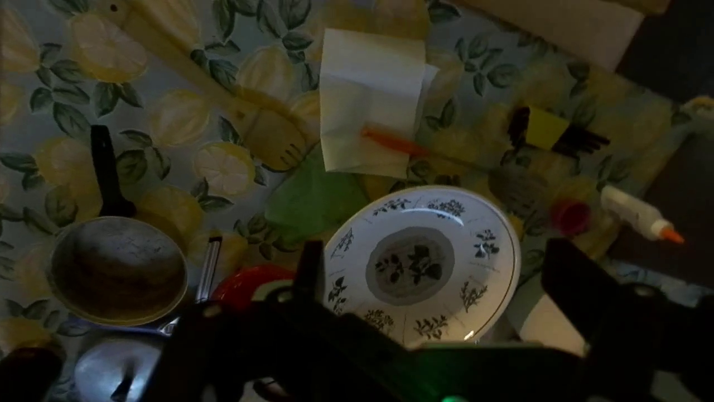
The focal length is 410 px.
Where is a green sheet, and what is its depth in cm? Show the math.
Location: (315, 201)
Opposite edges: (291, 228), (343, 173)
Apparent span = √((343 − 291)² + (228 − 173)²) = 76 px
True span ≈ 11.2 cm
Distance from the camera = focal length × true span ÷ apparent span = 410 × 11.2 ÷ 76 = 60.4 cm
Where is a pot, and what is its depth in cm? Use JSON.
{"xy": [116, 273], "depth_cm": 58.0}
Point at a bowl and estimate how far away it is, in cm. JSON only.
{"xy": [245, 285], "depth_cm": 57.5}
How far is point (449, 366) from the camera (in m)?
0.089
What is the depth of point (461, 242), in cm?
65.8
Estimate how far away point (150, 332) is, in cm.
61.5
